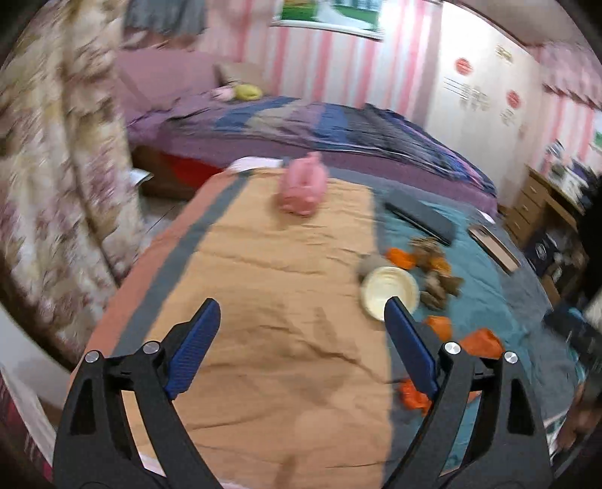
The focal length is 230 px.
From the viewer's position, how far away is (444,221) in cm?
39.1

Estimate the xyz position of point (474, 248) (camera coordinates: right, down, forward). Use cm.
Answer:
(33.6, 1.7, 35.8)

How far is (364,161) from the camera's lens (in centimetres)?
88.5

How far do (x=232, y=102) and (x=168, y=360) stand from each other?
5.406 ft

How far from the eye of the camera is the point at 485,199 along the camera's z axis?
843 mm

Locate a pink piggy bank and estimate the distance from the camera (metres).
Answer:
(303, 186), 0.326 metres

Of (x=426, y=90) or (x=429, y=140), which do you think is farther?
(x=426, y=90)

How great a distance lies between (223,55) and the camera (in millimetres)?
1970

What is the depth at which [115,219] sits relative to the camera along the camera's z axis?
1.070 feet

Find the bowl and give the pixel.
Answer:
(389, 292)

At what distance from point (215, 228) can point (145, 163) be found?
1152mm

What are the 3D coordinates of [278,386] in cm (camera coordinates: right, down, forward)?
(-1.8, 11.7, 15.8)

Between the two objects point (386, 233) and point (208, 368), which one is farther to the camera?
point (386, 233)

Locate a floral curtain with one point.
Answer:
(57, 169)

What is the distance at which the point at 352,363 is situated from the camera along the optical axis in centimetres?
17.9

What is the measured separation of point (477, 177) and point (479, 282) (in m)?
0.878

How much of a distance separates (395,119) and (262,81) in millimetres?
1543

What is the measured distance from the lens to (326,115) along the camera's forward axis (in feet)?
4.007

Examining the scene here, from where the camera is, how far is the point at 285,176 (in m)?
0.340

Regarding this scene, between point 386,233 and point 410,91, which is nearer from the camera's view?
point 386,233
